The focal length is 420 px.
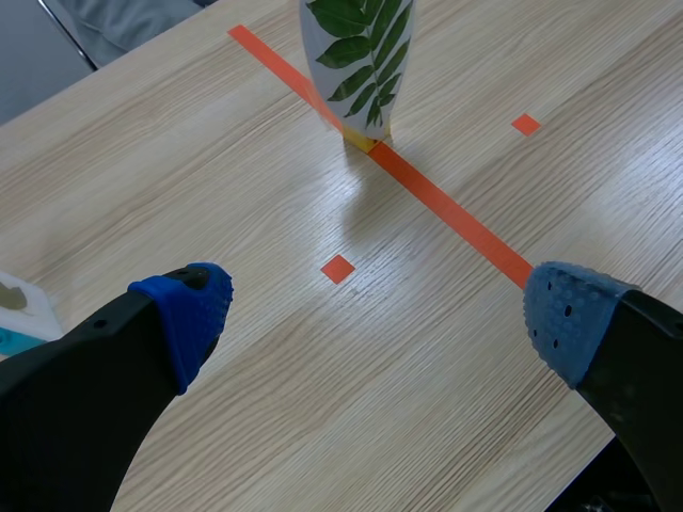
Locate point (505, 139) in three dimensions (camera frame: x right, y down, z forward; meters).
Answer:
(0.142, -0.111, 0.370)

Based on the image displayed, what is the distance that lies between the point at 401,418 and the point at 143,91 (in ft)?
1.402

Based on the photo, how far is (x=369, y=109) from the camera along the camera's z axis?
0.331 metres

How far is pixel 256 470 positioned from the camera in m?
0.286

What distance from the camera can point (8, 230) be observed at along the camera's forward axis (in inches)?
15.70

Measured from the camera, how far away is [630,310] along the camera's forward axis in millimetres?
81

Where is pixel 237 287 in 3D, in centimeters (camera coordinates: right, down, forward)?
(-8.8, 1.9, 34.4)

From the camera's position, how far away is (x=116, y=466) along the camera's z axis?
79 mm

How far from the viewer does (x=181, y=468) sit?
293 millimetres

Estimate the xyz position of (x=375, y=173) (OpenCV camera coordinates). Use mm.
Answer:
(27, -80, 372)

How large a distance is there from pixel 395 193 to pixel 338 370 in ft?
0.514

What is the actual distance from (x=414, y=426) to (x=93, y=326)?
24.8 cm

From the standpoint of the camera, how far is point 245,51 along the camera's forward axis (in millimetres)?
459

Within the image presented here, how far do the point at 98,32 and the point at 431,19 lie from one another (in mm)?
575

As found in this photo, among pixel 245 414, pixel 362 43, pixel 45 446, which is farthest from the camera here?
pixel 245 414

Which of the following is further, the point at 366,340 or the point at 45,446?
the point at 366,340

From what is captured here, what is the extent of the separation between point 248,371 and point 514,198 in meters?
0.254

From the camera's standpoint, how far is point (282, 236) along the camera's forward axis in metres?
0.359

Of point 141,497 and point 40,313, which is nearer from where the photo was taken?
point 141,497

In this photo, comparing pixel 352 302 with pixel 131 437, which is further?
pixel 352 302

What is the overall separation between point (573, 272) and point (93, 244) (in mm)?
401

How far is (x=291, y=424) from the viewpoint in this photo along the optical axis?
29.6 cm

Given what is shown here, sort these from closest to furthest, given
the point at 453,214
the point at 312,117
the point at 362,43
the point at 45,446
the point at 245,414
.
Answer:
the point at 45,446 → the point at 362,43 → the point at 245,414 → the point at 453,214 → the point at 312,117
